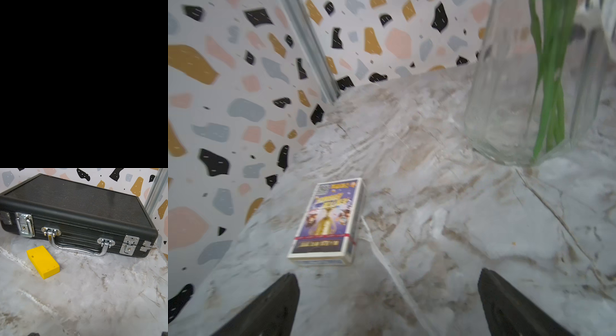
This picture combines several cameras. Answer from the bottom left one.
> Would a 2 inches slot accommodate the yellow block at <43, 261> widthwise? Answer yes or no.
Yes
